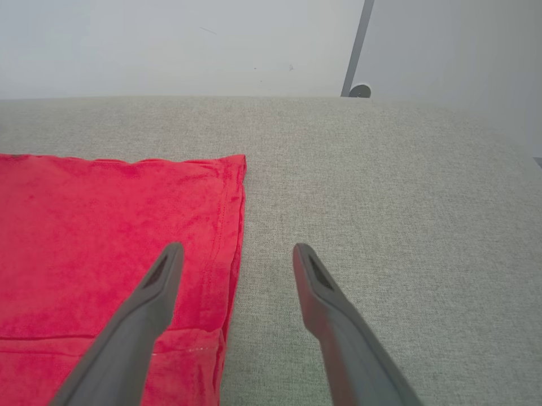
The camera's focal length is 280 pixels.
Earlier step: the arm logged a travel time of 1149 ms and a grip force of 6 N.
Question: If I'm looking through this camera, how far away is the garment at pixel (43, 225)? Use a full sentence.
Answer: Along the camera's viewing axis, the garment at pixel (43, 225) is 7.8 inches out.

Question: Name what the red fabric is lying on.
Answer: A grey, fabric-like surface

Question: For pixel (35, 116) and the pale wall at pixel (99, 45), which is farther from the camera? Use a full sentence.
Answer: Of the two, pixel (35, 116) and the pale wall at pixel (99, 45), the farther is the pale wall at pixel (99, 45).

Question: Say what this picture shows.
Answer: A red piece of fabric lies on a grey surface in front of a pale background, with two gripper fingers in the foreground.

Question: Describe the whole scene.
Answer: A red piece of fabric with a fold near its lower edge lies on the left side of a grey, textured surface. Two dark gripper fingers reach in from the bottom of the view. Behind the surface is a pale background with a narrow grey pole-like strip and a small dark round shape at its base.

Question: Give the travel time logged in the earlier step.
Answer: The logged travel time was 1149 ms.

